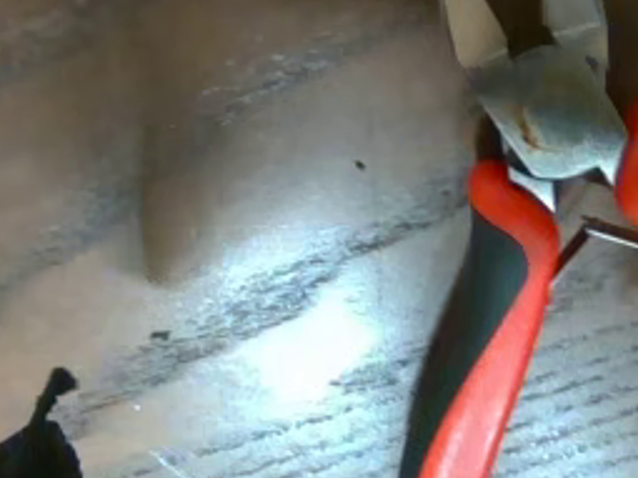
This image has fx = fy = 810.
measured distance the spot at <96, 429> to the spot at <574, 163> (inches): 3
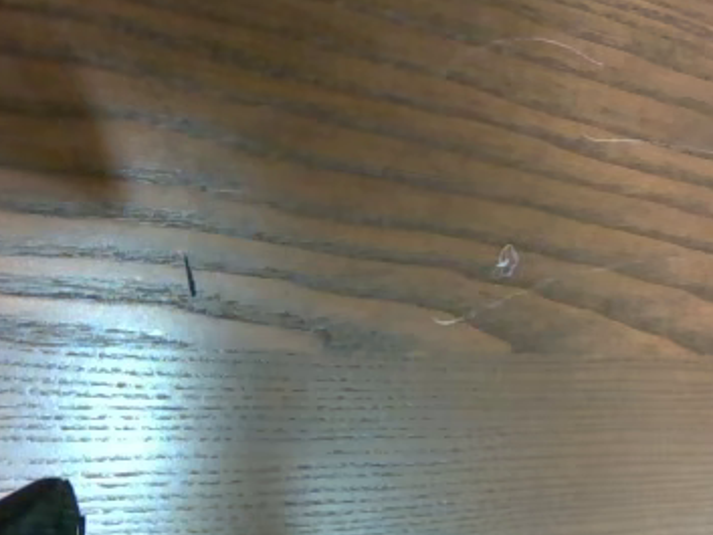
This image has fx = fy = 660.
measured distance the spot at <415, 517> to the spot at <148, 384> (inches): 4
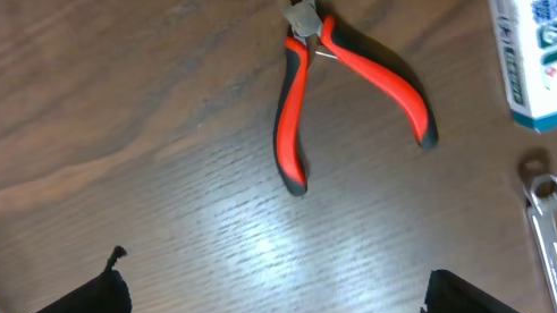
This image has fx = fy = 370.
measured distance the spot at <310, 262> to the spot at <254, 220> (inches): 2
